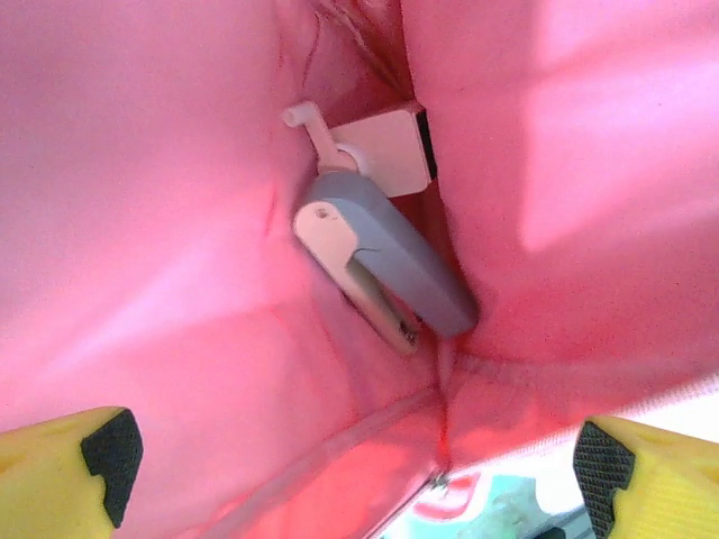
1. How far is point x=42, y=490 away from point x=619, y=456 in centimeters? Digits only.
9.7
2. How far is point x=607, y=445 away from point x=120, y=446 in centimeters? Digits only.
9.5
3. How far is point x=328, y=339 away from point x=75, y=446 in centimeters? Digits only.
20.5
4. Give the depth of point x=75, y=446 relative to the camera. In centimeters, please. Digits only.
7.5
